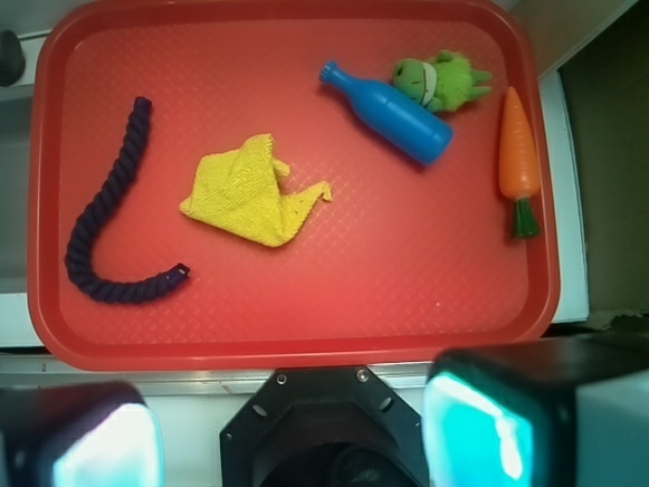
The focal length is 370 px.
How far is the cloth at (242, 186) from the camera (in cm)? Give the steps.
Real span ≈ 8.4 cm
Edge pixels: (205, 155), (296, 232)
Span in the image = √((296 − 205)² + (232 − 155)²) = 119 px
Distance = focal length × real span / span in the image = 370 × 8.4 / 119 = 26.1 cm
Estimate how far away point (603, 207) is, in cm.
27.3
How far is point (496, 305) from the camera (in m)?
0.284
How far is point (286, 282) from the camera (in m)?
0.282
